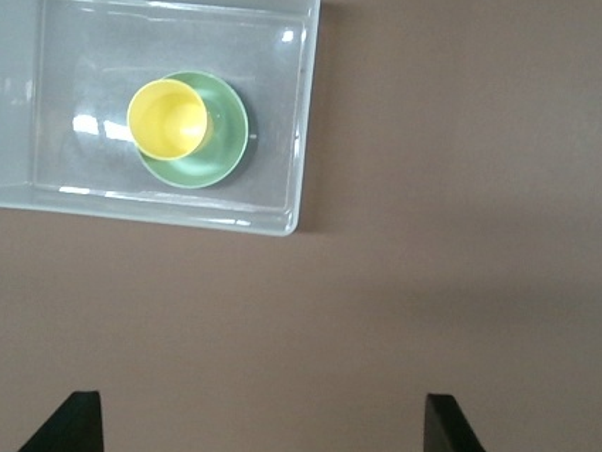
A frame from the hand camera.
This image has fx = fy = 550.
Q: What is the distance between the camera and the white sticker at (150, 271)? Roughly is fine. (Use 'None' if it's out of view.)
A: None
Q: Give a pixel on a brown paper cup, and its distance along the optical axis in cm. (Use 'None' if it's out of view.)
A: None
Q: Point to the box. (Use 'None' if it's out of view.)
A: (3, 87)
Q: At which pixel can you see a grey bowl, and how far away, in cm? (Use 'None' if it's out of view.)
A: None
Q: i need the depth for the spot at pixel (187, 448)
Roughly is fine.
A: 65 centimeters
